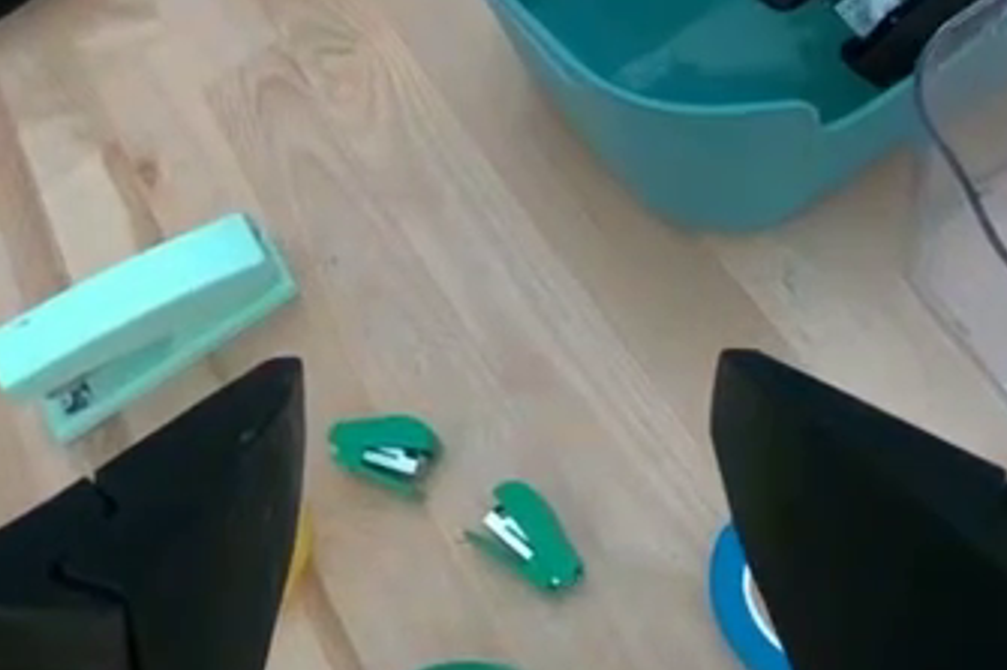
<question>If this photo were printed as a transparency, would the blue tape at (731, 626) appear on the right or left when viewed face-up?</question>
<answer>Right.</answer>
<question>If a card slides sideways across the lens and the mint-green stapler is still visible after the blue tape is hidden, which side did the card come from, right or left?</question>
<answer>Right.</answer>
<question>Which half of the frame is the better place to drop a tool that must not touch the mint-green stapler, left or right?</question>
<answer>Right.</answer>
